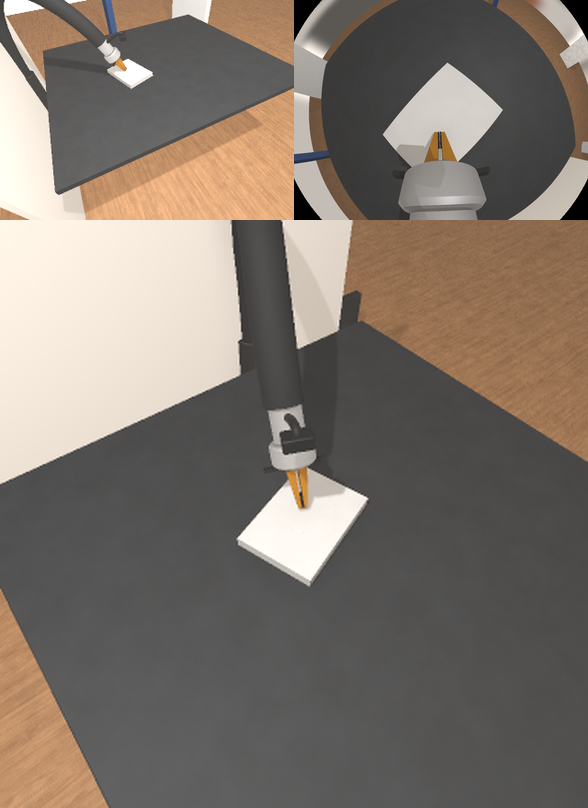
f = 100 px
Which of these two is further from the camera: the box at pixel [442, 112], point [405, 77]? Point [405, 77]
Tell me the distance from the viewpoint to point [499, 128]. About 18.3 cm
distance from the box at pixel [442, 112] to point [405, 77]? About 12.4 cm
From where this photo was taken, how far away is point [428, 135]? About 17.6 cm
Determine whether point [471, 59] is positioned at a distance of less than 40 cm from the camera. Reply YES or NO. YES
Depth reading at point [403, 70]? About 22.2 cm
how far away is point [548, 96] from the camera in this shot About 17.2 cm
